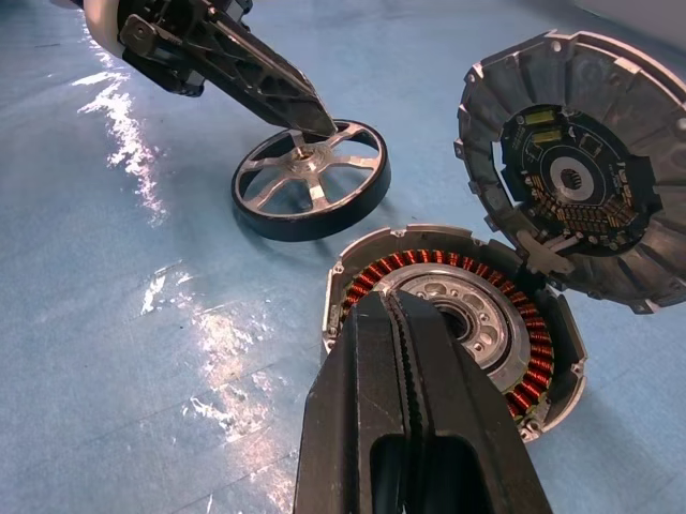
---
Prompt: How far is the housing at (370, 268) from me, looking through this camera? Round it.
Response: Roughly 18 centimeters

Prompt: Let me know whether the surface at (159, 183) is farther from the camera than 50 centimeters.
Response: No

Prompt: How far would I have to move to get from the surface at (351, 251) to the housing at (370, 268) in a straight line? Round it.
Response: Roughly 1 centimeter

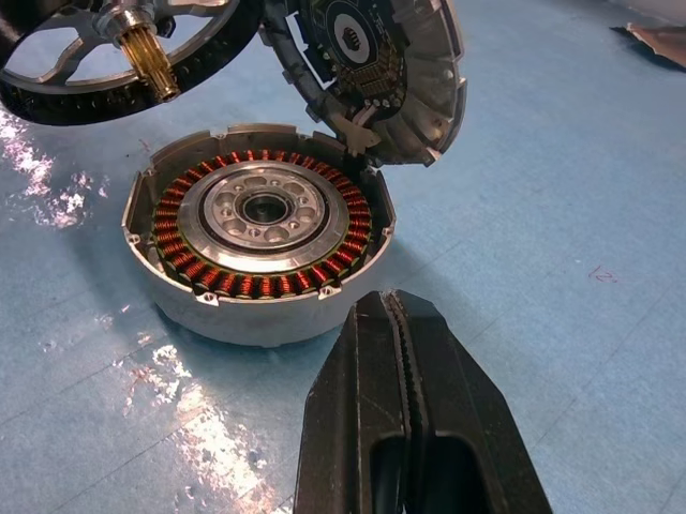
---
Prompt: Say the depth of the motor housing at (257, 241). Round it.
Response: Roughly 15 centimeters

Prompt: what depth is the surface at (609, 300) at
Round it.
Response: Roughly 19 centimeters

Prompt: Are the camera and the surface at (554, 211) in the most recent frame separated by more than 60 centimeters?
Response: No

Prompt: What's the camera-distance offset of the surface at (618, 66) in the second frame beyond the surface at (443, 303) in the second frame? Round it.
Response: Roughly 19 centimeters

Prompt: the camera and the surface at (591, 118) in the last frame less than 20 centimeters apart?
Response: No

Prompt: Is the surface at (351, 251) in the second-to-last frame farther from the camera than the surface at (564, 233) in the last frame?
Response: No

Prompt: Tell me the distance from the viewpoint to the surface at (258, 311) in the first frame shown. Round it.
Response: Roughly 19 centimeters

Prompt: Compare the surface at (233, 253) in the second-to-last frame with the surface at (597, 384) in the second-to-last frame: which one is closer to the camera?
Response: The surface at (597, 384) in the second-to-last frame

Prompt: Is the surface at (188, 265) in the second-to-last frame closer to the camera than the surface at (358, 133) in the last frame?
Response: No

